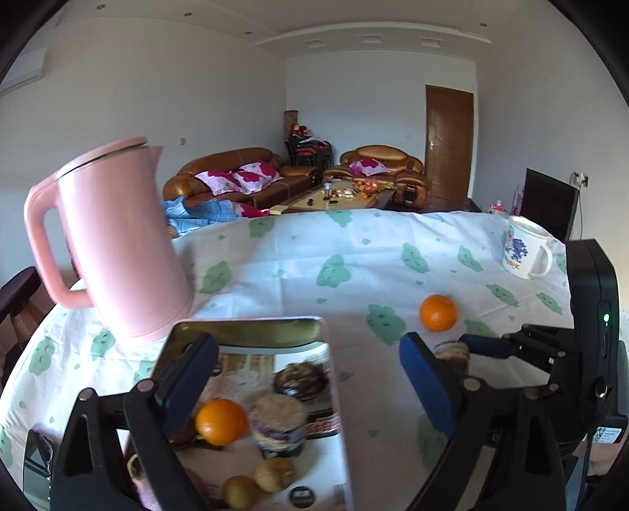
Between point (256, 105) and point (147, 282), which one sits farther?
point (256, 105)

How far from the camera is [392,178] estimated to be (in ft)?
10.18

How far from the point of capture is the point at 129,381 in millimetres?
186

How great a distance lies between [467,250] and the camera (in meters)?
0.39

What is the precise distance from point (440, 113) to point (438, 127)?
0.894 feet

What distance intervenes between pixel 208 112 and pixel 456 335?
11.083 ft

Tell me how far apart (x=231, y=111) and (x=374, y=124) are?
2.40m

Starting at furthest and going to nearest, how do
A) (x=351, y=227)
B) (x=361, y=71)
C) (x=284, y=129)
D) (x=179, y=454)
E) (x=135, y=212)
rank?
(x=284, y=129) > (x=361, y=71) > (x=351, y=227) > (x=135, y=212) > (x=179, y=454)

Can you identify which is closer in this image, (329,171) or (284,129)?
(329,171)

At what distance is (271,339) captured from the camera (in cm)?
23.0

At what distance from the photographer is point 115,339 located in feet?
0.77

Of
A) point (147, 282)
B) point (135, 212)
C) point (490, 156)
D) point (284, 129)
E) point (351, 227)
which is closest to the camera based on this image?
point (135, 212)

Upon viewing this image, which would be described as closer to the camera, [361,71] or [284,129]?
[361,71]

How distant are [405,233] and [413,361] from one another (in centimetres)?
34.3

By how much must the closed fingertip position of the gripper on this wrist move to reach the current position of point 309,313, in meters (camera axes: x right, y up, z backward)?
(0.002, -0.018, -0.156)

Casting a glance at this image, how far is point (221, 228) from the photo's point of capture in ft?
1.25

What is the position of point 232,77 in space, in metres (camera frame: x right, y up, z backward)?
(-1.093, 2.793, -2.555)

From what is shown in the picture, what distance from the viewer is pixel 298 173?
10.950 ft

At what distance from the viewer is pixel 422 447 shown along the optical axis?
0.444ft

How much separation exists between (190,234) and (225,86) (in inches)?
134.80

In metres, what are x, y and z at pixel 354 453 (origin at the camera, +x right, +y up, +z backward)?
(0.036, -0.141, -0.142)

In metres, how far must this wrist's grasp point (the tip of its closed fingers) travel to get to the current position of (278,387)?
0.07

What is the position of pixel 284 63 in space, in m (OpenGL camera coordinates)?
(-0.452, 4.054, -3.423)

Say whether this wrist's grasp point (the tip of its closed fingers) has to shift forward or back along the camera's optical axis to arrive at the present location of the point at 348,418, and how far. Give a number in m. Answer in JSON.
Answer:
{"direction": "forward", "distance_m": 0.039}

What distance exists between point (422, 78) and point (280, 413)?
4.69 meters

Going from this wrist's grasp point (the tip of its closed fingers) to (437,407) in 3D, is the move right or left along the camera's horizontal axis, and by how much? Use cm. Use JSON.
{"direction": "right", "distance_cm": 4.7}

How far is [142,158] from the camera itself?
0.619 ft
